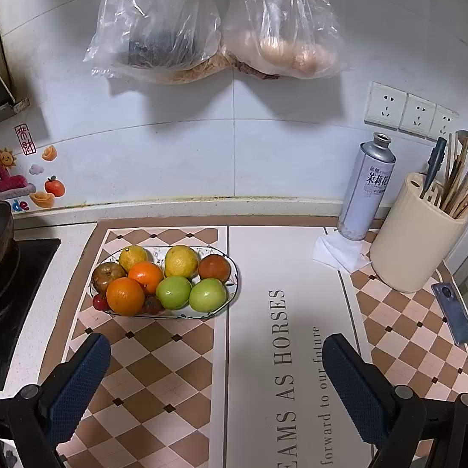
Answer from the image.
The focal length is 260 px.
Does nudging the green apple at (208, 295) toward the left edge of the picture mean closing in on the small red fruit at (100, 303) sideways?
yes
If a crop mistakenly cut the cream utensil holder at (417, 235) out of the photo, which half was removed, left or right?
right
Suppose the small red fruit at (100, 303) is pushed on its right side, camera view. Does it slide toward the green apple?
no
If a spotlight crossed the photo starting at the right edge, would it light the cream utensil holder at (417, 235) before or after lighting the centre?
before
